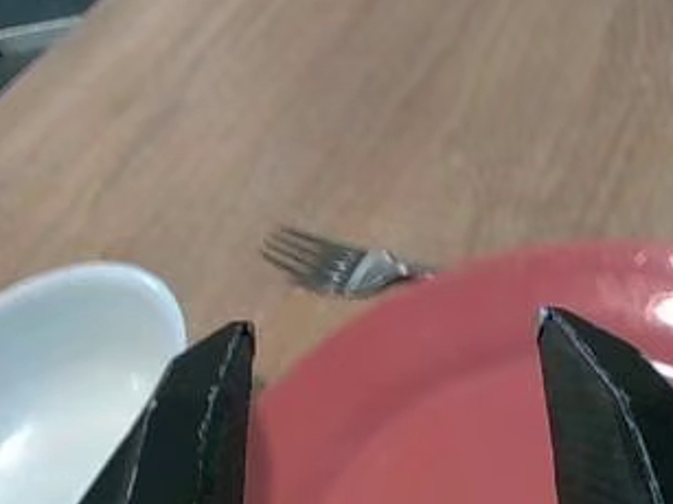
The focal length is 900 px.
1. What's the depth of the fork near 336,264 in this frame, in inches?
13.9 inches
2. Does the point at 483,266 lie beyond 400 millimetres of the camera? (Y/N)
N
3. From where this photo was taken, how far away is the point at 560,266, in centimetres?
28.0 centimetres
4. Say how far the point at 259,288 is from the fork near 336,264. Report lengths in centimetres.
3.4 centimetres
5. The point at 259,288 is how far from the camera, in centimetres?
36.2 centimetres
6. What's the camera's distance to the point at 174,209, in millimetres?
444 millimetres
